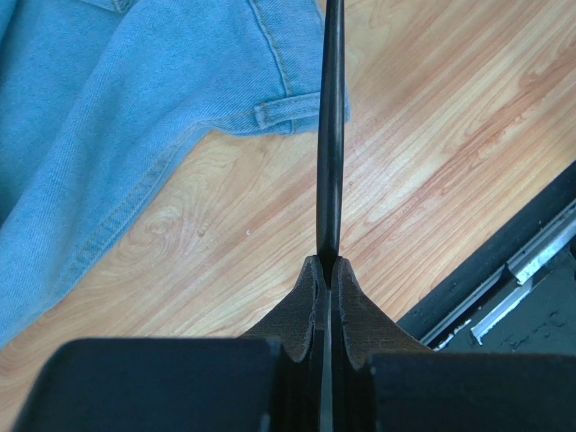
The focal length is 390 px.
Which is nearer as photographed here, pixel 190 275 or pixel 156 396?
pixel 156 396

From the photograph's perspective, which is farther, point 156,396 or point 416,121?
point 416,121

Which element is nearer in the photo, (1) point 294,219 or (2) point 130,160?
(2) point 130,160

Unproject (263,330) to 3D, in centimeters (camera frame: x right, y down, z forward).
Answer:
(-0.5, 2.4, 8.1)

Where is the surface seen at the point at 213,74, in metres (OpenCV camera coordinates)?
(-0.040, -0.076, 0.216)

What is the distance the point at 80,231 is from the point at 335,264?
17.6 cm

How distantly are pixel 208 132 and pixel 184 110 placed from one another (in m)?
0.04

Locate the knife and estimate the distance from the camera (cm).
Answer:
(330,135), 13.1 cm

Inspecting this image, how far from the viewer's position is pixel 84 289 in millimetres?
266

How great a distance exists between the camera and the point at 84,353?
3.5 centimetres

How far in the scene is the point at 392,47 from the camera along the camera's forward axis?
0.26 m

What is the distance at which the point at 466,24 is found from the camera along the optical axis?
0.26 m

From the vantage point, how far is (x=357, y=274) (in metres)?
0.28

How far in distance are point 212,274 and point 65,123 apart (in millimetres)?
122

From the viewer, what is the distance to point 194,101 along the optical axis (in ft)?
0.69

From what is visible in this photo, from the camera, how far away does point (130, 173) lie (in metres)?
0.23

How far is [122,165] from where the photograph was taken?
0.23 m

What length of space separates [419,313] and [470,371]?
282 mm
